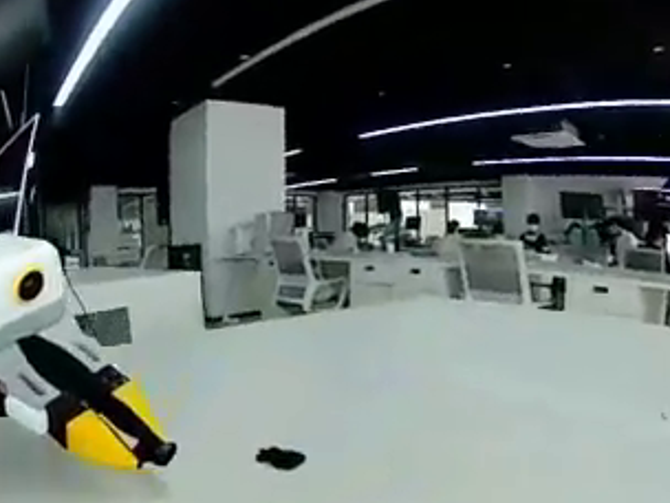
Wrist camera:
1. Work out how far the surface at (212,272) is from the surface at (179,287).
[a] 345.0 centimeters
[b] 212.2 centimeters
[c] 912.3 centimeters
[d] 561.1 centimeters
[b] 212.2 centimeters
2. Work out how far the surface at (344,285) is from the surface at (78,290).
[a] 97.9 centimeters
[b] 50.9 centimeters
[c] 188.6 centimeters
[c] 188.6 centimeters
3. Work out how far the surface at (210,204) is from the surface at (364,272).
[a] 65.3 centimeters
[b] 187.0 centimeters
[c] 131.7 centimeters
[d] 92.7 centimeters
[b] 187.0 centimeters
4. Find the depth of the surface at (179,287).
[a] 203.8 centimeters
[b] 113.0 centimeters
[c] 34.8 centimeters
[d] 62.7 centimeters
[a] 203.8 centimeters
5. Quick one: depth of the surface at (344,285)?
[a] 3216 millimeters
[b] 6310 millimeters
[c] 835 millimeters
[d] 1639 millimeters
[a] 3216 millimeters
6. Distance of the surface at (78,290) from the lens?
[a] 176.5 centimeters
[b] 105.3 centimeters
[a] 176.5 centimeters
